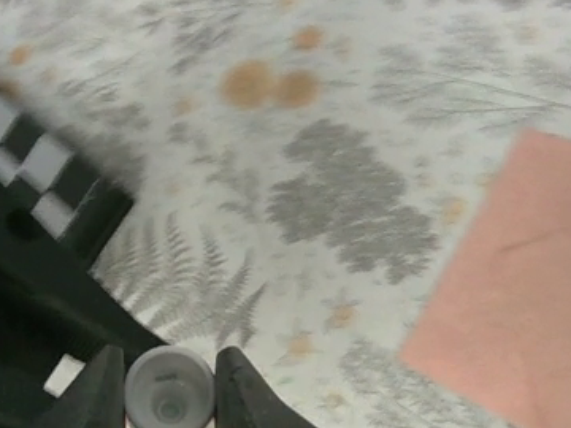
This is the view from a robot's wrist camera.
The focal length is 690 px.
### How far is pixel <476, 3> from where the picture was taken? No need to be exact.
483 millimeters.

### How far away from the viewer does pixel <167, 151> sit? No need to be exact.
537 millimeters.

### please estimate depth for pixel <562, 344>
No need to be exact.
416 millimeters.

### If you measured from the camera, would pixel <35, 317> or pixel <43, 179> be closer?
Pixel <35, 317>.

### distance camera pixel <18, 162>
No need to be exact.
537 millimeters.

